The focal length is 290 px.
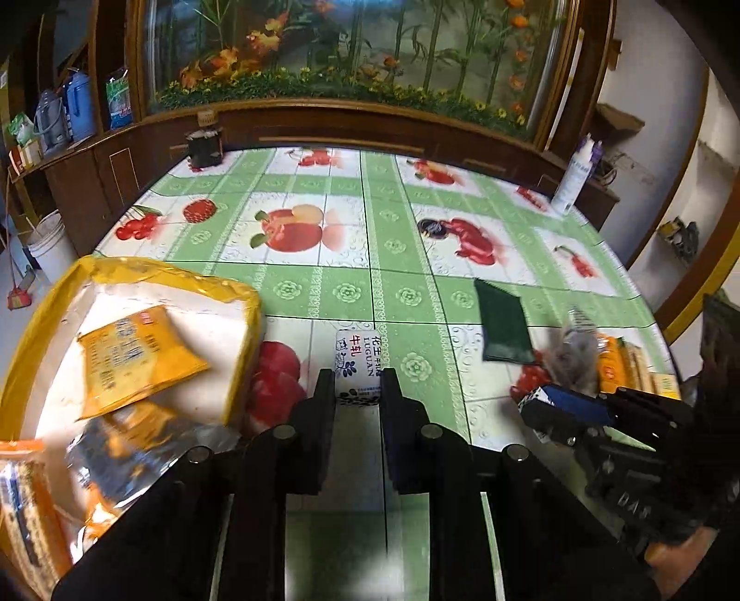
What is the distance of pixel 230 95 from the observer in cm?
80.2

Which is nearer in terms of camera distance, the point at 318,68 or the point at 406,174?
the point at 406,174

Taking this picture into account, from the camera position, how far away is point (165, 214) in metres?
0.279

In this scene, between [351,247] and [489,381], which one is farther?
[351,247]

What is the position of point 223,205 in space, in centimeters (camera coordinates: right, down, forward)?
(-15.7, -11.5, 29.8)

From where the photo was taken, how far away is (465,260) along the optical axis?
0.934ft

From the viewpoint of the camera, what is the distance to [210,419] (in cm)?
14.7

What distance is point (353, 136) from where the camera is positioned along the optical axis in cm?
97.0

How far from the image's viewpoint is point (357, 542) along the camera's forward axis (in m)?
0.114

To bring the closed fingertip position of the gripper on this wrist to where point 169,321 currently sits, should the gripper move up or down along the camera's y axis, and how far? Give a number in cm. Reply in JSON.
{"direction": "up", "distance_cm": 2.2}

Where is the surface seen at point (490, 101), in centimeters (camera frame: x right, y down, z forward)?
(58.8, -88.2, 91.4)

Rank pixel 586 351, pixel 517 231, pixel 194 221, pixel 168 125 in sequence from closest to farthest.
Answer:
pixel 586 351
pixel 194 221
pixel 517 231
pixel 168 125

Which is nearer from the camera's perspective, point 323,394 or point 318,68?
point 323,394

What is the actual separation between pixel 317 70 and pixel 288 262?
3.387ft

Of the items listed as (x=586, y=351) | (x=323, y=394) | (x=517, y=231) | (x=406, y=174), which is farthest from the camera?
(x=406, y=174)

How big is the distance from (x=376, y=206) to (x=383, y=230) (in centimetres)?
4.9

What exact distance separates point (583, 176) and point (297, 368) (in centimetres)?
58.2

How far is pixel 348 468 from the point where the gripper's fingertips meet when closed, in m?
0.061

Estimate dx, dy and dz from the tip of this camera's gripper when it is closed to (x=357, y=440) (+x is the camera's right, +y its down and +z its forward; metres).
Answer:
(0.001, 0.047, 0.026)

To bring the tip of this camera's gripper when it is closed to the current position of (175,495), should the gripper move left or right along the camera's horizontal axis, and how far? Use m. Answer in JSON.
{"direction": "left", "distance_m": 0.044}

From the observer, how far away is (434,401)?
178 mm

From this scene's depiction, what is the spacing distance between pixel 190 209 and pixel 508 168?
1.313m

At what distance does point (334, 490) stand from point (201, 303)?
15.3 cm

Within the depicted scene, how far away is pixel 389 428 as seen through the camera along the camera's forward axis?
8.2cm

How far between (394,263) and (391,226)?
6.2cm

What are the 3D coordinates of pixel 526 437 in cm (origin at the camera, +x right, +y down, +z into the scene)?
(12.3, 9.7, 16.2)

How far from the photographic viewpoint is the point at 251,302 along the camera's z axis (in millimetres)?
166
